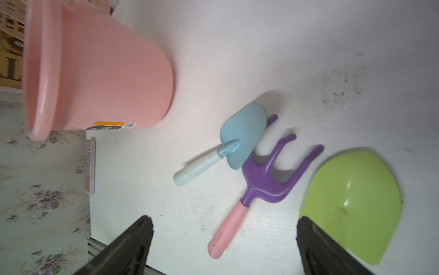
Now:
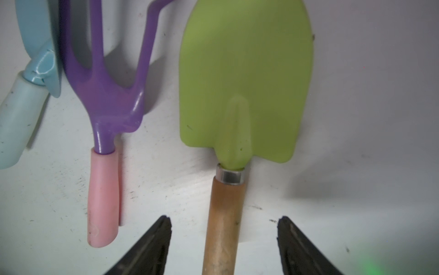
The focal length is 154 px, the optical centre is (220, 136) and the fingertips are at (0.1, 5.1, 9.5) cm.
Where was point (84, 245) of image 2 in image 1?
[187, 249]
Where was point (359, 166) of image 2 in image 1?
out of view
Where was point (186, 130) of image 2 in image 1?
[303, 215]
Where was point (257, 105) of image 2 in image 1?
[357, 221]
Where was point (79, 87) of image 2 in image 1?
[247, 168]
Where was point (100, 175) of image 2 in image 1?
[237, 215]
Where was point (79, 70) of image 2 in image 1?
[251, 162]
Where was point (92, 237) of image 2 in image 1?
[214, 249]
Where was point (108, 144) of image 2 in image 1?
[249, 201]
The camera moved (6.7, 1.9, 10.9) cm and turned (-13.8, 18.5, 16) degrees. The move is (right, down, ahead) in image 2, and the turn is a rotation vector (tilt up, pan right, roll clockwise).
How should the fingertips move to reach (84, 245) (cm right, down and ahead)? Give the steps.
Same point in image 1: (187, 249)
Lens distortion: small
Without the rotation = (187, 249) rotated by (13.8, -18.5, -16) degrees = (166, 218)
Parallax in x = 166 - 84 = 82 px
Pixels from centre = 166 - 220 = -54 px
Depth = (focal length × move right - pixels from centre × move ahead) / parallax = (154 × 6.7 - (-54) × 10.9) / 82 = (1031.8 - (-588.6)) / 82 = 1620.4 / 82 = 19.8 cm
Right of the camera ≈ -17.7 cm
Down from the camera ≈ 13.1 cm
Offset = (right, down, depth) - fingertips = (-17.7, 13.1, 19.8) - (0.1, 5.1, 9.5) = (-17.8, 8.0, 10.3) cm
Between the fingers? no
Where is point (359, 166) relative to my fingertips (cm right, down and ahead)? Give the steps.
Same point in image 1: out of view, so can't triangulate
Estimated depth ≈ 9.2 cm
Right of the camera = (x - centre x) × depth / focal length = (359 - 220) × 9.2 / 154 = 8.3 cm
Down from the camera = (y - centre y) × depth / focal length = (166 - 136) × 9.2 / 154 = 1.8 cm
Offset = (right, down, depth) - fingertips = (8.3, 1.8, 9.2) - (0.1, 5.1, 9.5) = (8.2, -3.3, -0.3) cm
Between the fingers? no
